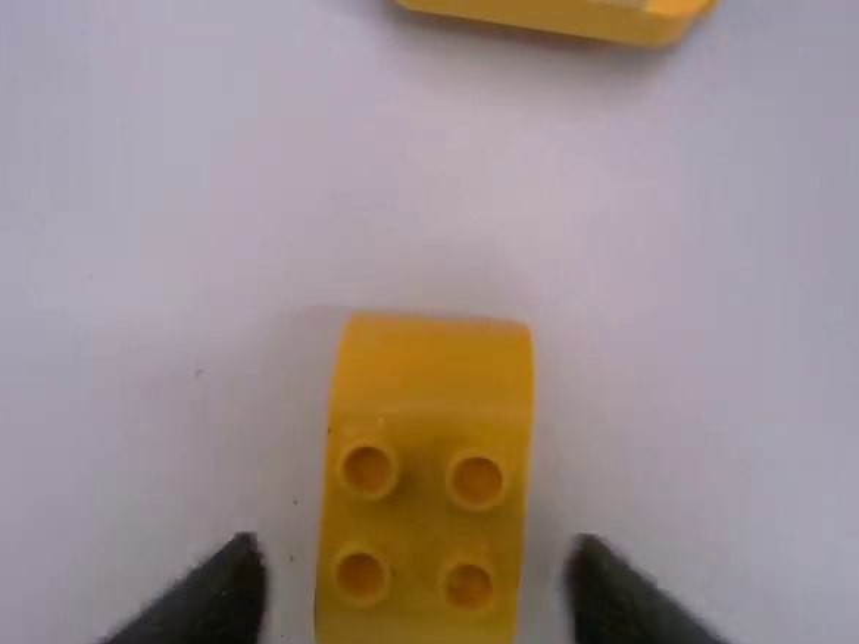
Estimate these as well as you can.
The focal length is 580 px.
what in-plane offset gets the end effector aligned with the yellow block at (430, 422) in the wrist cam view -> 0.2 cm right, then 2.7 cm up
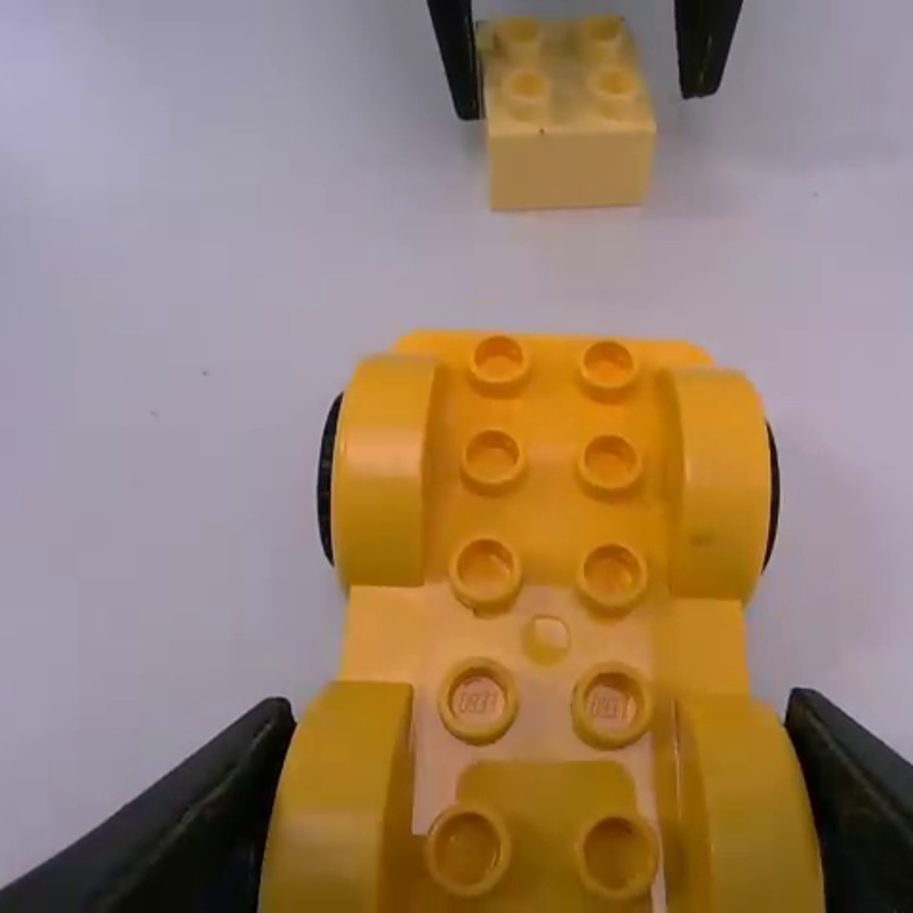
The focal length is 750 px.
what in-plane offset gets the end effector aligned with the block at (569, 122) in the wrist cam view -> 0.5 cm right, then 7.0 cm up
